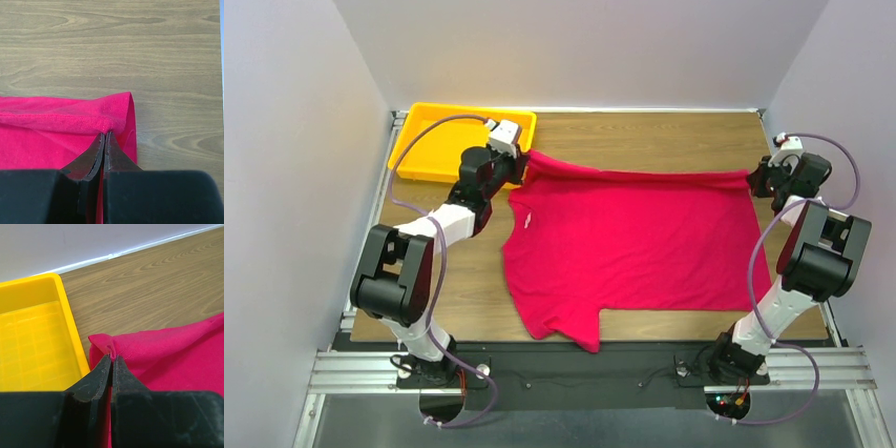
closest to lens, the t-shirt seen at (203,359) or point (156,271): the t-shirt seen at (203,359)
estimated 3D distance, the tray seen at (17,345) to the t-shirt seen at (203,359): 13 in
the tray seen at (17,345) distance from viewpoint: 13 in
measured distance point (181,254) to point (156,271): 4 in
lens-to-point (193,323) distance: 14 in
